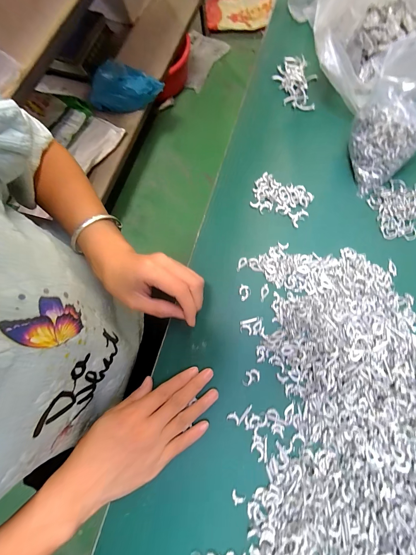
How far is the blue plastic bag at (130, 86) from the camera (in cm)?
97.1
